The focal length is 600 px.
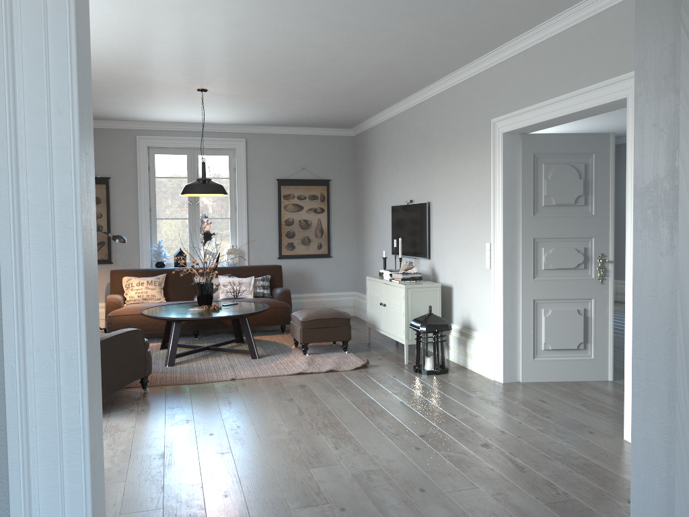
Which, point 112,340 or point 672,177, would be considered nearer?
point 672,177

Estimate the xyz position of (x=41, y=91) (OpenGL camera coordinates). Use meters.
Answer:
(-0.55, 0.29, -1.08)

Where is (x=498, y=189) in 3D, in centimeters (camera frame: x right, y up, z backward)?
(128, 54, -494)

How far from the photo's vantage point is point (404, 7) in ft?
12.7

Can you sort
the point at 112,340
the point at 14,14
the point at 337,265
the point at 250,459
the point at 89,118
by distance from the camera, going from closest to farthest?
the point at 14,14 → the point at 89,118 → the point at 250,459 → the point at 112,340 → the point at 337,265

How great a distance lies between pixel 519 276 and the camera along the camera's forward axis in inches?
196

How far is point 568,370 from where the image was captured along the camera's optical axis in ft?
16.4

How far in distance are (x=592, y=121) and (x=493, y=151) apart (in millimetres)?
4123

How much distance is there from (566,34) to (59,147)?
12.7 ft

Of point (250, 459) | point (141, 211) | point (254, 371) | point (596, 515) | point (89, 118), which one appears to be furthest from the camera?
point (141, 211)

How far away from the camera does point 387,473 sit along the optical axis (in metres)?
3.19

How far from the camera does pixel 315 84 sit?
5.94 meters

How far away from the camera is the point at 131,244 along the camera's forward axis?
26.1 ft

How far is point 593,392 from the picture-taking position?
4675 millimetres

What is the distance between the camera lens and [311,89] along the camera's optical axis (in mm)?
6170

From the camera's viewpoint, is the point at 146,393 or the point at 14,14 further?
the point at 146,393

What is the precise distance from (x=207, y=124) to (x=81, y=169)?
23.9ft

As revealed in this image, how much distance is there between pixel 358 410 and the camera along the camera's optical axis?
4.29 metres

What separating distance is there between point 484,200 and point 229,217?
4.24 metres

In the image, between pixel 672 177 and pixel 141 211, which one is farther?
pixel 141 211

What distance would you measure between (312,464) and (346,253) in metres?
5.62

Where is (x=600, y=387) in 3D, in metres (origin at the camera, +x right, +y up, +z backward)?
(2.06, -1.07, -4.81)

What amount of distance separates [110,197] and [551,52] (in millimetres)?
5857
